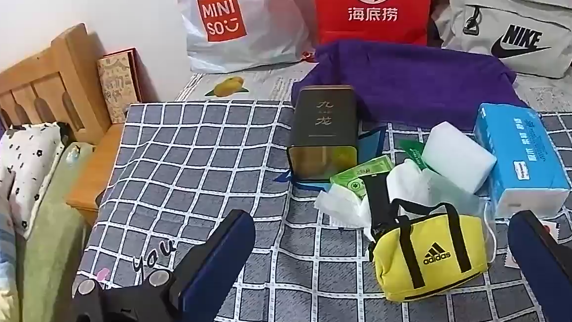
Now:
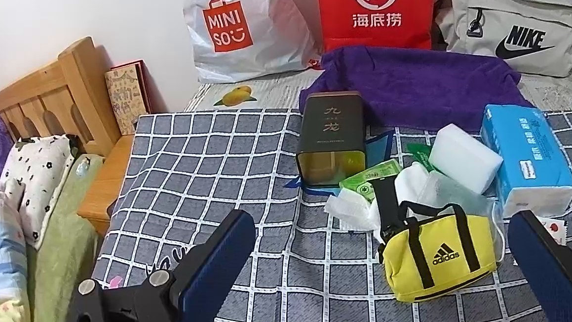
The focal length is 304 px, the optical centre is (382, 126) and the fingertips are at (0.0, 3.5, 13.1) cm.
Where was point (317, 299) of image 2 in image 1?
[305, 296]
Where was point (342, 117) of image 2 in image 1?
[334, 111]
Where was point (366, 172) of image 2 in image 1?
[358, 168]
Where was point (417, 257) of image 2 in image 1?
[408, 256]
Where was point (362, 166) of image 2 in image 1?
[354, 161]
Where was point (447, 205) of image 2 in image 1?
[440, 204]
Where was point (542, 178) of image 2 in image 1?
[535, 179]
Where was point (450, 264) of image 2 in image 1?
[441, 264]
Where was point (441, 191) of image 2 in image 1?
[434, 190]
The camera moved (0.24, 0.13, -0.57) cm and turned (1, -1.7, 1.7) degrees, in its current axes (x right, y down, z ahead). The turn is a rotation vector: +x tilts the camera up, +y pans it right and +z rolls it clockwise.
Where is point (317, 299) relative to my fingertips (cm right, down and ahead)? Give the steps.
Match in image 1: (305, 296)
Lens distortion: too large to triangulate
Estimated depth ≈ 24.1 cm
Right of the camera ≈ -5.9 cm
Down from the camera ≈ 15.9 cm
Offset = (right, down, depth) - fingertips = (-5.9, 15.9, 24.1) - (0.0, 3.5, 13.1) = (-5.9, 12.4, 11.0) cm
Between the fingers? no
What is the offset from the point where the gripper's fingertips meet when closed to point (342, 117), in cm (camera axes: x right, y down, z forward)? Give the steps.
Match in image 1: (334, 111)
Lens distortion: small
Corrected for the turn = (334, 111) rotated by (-1, 1.7, -1.7) degrees = (343, 118)
Parallax in x = 343 - 342 = 1 px, too small to triangulate
Estimated depth ≈ 37.4 cm
Right of the camera = (x - centre x) × depth / focal length = (342 - 382) × 37.4 / 304 = -4.9 cm
Down from the camera = (y - centre y) × depth / focal length = (117 - 126) × 37.4 / 304 = -1.1 cm
Offset = (right, down, depth) - fingertips = (-4.9, -1.1, 37.4) - (0.0, 3.5, 13.1) = (-4.9, -4.6, 24.3) cm
Between the fingers? no
